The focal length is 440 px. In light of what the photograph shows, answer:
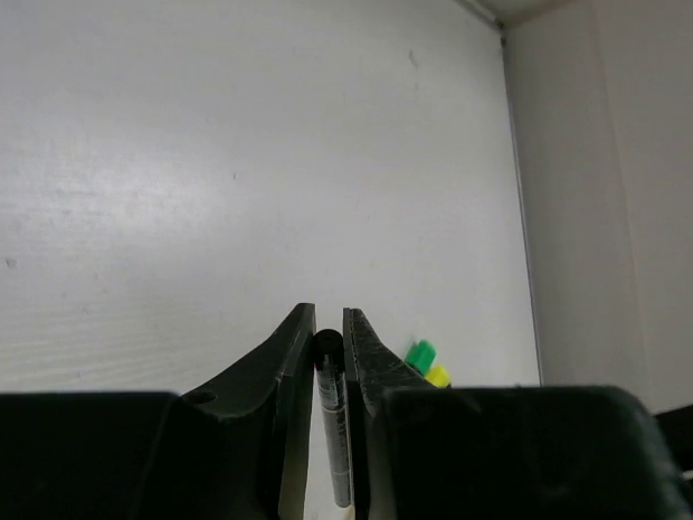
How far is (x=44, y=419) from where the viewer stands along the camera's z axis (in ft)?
0.107

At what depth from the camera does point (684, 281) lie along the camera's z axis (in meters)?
0.595

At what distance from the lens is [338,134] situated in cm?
39.2

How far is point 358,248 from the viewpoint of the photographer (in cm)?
39.7

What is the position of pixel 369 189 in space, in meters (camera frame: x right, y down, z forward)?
(0.022, -0.067, 0.416)

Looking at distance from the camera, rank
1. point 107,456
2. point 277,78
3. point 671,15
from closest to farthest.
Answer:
point 107,456, point 277,78, point 671,15

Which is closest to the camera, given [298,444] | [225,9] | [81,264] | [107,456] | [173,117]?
[107,456]

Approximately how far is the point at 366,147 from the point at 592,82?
0.464m

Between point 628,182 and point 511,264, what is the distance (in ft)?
0.694

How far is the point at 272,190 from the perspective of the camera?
1.091 ft

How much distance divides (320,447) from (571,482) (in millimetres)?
338

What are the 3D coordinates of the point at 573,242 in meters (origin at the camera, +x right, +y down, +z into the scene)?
(0.362, -0.028, 0.693)

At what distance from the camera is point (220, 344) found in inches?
11.33

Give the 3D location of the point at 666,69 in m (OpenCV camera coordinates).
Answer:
(0.441, -0.262, 0.600)

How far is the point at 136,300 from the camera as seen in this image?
0.828ft

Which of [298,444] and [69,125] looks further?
[69,125]

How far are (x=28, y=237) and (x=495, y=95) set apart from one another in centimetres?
62.5

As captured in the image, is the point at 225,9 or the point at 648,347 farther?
the point at 648,347

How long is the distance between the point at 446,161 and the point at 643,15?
0.385 m

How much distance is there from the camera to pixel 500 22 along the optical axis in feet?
2.413

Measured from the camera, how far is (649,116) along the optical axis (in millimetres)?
616

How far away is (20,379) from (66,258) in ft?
0.205

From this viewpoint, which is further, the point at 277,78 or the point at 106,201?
the point at 277,78
